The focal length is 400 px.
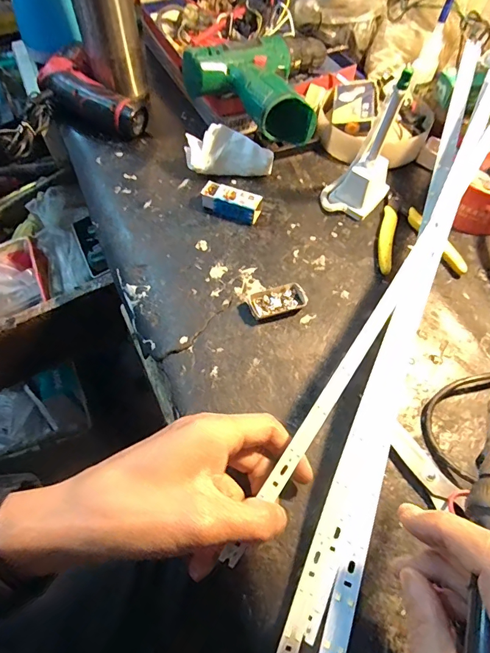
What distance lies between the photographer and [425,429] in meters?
0.311

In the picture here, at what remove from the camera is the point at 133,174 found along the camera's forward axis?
1.503 feet

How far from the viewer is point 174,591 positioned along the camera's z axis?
0.427 m

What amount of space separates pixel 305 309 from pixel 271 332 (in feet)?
0.130

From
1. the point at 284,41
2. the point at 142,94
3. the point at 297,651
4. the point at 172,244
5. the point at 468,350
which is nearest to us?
the point at 297,651

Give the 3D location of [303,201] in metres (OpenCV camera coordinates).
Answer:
(0.064, -0.137, 0.439)

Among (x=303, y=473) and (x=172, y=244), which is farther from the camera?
(x=172, y=244)

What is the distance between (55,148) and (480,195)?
20.33 inches

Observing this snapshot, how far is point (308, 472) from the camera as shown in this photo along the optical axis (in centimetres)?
27.3

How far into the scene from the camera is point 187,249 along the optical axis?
39.5 cm

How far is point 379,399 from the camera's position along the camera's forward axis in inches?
11.52

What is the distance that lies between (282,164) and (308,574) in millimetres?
411

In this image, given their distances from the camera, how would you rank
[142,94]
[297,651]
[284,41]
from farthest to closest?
[142,94] → [284,41] → [297,651]

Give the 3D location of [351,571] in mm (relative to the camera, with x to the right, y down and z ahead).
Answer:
(68, 156, 256)

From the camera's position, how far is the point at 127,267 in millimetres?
390

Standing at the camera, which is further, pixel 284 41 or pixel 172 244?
pixel 284 41

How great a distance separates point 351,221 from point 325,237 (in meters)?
0.043

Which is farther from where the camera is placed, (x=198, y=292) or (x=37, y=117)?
(x=37, y=117)

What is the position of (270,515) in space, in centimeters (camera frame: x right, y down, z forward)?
(1.4, 10.6, 22.6)

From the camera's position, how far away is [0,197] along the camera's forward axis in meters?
0.623

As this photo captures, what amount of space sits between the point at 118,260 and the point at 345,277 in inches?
8.77

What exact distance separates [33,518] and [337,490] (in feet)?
0.594

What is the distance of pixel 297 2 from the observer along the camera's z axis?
20.15 inches
